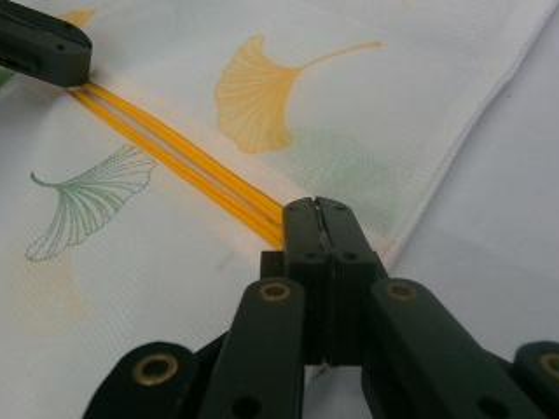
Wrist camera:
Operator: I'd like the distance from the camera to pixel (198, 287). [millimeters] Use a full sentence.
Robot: The range from the camera to pixel (198, 287) is 118 mm.
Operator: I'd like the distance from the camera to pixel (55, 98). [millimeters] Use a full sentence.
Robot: The range from the camera to pixel (55, 98) is 179 mm.
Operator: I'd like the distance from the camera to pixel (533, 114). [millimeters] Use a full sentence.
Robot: The range from the camera to pixel (533, 114) is 105 mm.
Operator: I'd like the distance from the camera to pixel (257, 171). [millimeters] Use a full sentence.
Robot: The range from the camera to pixel (257, 171) is 125 mm.
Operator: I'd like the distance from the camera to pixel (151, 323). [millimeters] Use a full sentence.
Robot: The range from the camera to pixel (151, 323) is 119 mm.
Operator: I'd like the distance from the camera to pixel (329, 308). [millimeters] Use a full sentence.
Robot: The range from the camera to pixel (329, 308) is 73 mm.
